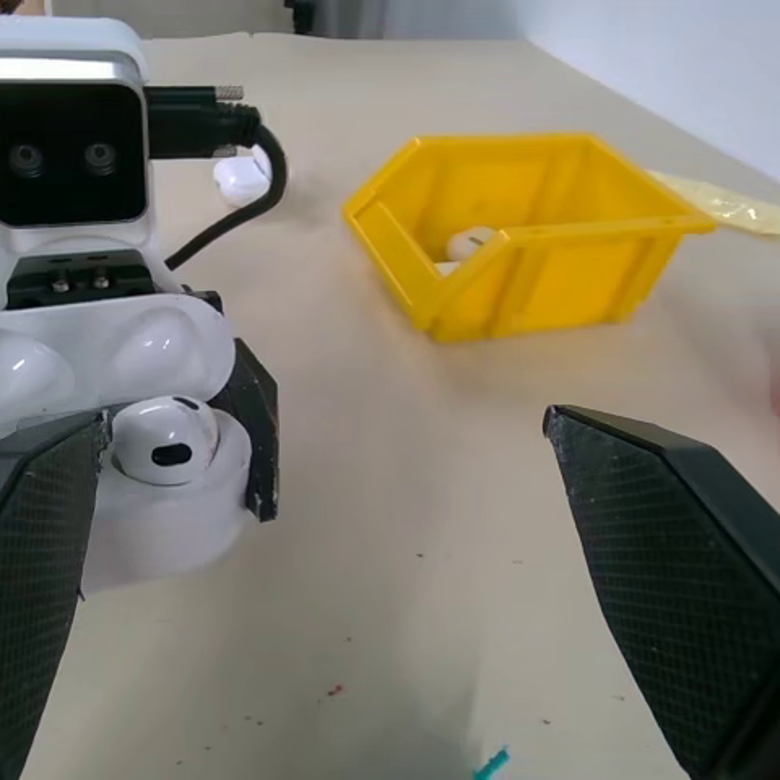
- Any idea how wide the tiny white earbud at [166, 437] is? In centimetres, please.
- 1.8 centimeters
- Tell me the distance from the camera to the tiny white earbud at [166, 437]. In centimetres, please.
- 11.1 centimeters
